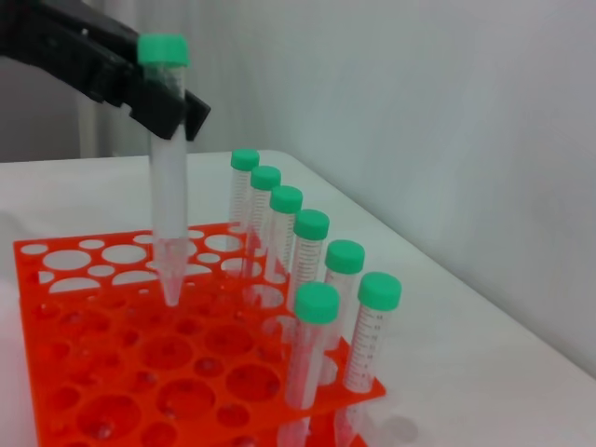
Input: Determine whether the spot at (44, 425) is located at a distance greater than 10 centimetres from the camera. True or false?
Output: true
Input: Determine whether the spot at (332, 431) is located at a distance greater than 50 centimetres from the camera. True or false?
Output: false
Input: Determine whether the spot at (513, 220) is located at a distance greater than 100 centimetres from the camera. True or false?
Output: false
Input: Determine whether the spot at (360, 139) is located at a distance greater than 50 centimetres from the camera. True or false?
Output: true
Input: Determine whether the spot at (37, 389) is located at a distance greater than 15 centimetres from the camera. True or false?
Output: true
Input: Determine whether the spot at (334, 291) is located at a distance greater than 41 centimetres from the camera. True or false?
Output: false
